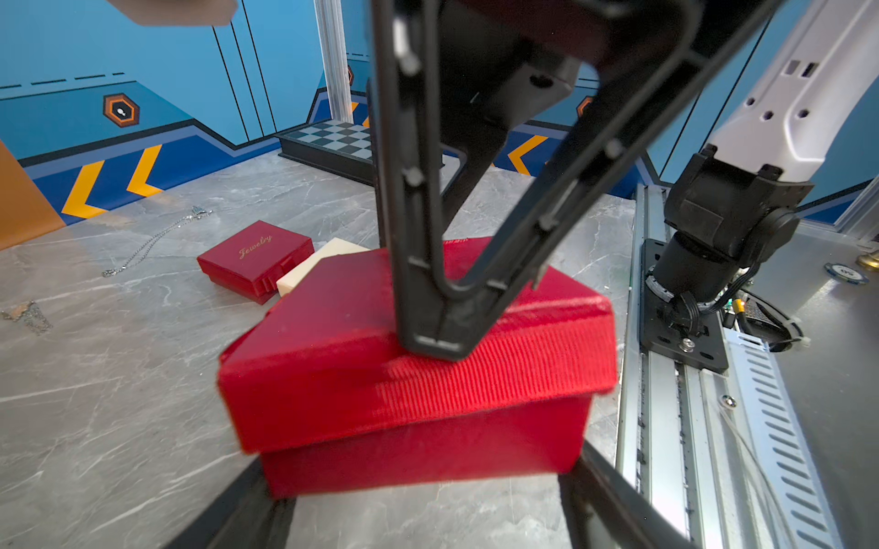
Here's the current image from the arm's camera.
Query: How far in front of the end effector tip, along its axis, is the red box at (245, 264) (inches)? Round it. Don't use digits.
Result: nine inches
Query: Operator check: the red box at (245, 264) left or right of TCP?
Result: left
